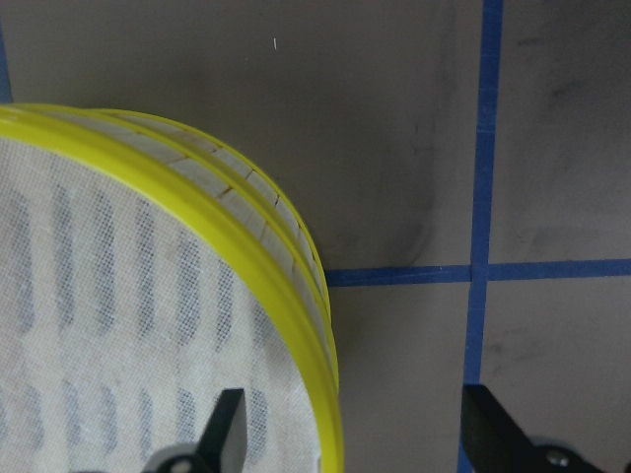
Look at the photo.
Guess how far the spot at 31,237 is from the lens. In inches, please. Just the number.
6.1
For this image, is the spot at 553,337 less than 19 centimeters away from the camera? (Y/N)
N
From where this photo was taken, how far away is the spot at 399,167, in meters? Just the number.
0.238
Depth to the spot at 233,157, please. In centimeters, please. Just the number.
22.4
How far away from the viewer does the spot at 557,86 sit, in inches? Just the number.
9.1
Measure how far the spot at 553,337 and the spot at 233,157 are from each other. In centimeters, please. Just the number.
20.8
